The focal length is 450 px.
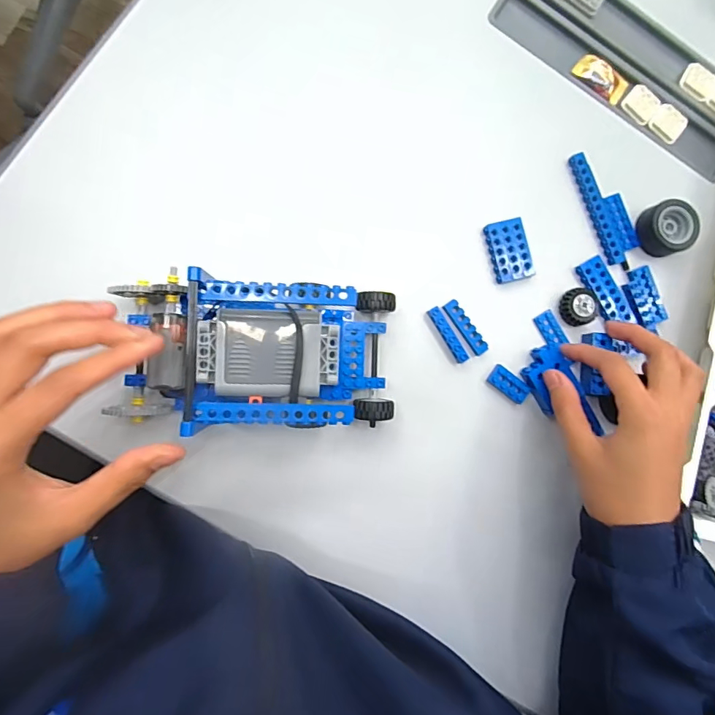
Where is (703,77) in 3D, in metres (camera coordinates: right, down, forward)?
(0.301, -0.244, 0.362)

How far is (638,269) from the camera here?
13.86 inches

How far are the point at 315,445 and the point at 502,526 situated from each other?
157 mm

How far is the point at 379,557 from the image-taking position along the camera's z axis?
33.8cm

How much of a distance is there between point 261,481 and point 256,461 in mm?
15

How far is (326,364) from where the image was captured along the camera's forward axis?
11.50 inches

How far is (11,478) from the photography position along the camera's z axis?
0.700 ft

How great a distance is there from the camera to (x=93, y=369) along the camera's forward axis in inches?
8.67

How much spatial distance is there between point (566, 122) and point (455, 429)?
0.887 ft

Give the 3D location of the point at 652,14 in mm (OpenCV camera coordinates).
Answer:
(255, -296, 359)

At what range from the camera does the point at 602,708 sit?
0.922ft

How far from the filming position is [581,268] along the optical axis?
35.2 centimetres

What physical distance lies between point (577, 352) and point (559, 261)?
8.4 cm

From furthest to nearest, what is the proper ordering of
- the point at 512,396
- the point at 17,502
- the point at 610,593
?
the point at 512,396
the point at 610,593
the point at 17,502

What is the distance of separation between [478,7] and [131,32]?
0.27 m

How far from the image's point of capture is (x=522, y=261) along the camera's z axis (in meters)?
0.34

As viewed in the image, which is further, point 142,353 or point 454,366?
point 454,366

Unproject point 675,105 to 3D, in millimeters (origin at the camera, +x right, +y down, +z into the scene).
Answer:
(275, -218, 362)

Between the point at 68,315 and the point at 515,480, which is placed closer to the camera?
the point at 68,315

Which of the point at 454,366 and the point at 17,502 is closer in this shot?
the point at 17,502

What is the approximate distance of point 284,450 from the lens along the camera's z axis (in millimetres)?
344

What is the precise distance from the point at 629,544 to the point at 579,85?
354mm

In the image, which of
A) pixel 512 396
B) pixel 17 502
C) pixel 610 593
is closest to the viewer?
pixel 17 502
